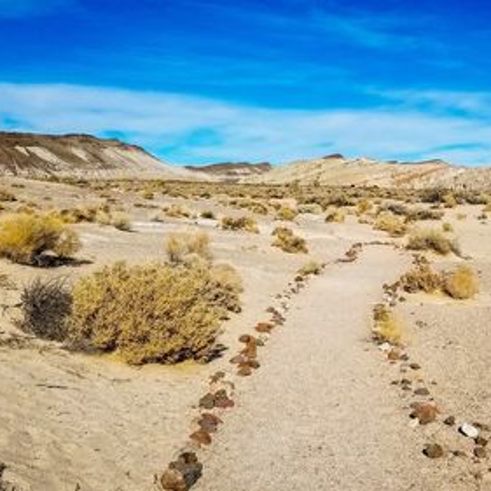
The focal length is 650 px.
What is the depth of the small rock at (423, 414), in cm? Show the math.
Opposite edges: (410, 413), (439, 413)
True size: about 33.0 cm
Apparent size = 439 - 410 = 29 px
Depth = focal length * true size / apparent size = 650 * 33.0 / 29 = 739.7 cm
